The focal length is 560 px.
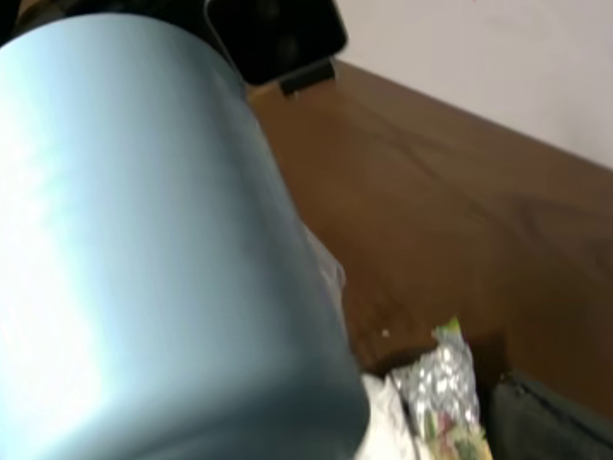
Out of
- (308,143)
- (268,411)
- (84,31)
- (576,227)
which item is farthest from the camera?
(308,143)

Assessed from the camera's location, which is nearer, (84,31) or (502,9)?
(84,31)

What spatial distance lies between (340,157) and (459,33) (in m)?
0.22

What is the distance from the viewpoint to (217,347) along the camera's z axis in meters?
0.07

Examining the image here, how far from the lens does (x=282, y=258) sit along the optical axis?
0.285 feet

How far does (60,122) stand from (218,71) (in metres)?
0.04

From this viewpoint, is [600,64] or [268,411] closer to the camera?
[268,411]

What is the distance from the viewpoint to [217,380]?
0.228 feet

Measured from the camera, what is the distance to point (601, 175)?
26.25 inches

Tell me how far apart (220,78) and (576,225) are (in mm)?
582

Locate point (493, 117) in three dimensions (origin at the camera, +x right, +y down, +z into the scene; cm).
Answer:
(24.2, -14.9, 78.7)

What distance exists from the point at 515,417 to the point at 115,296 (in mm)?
61

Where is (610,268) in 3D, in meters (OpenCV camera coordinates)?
(0.276, 0.035, 0.571)

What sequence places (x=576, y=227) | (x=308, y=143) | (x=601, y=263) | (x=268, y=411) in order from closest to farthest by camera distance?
(x=268, y=411)
(x=601, y=263)
(x=576, y=227)
(x=308, y=143)

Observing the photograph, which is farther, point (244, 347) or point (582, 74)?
point (582, 74)

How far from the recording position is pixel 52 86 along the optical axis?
0.301 ft

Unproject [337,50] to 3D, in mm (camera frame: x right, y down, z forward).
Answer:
(11, -67, 213)

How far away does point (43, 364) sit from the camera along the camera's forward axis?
0.07 metres

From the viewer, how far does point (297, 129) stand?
894 mm

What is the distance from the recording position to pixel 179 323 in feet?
0.24

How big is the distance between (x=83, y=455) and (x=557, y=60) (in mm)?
693

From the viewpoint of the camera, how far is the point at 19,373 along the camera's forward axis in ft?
0.24

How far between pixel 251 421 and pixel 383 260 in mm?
571
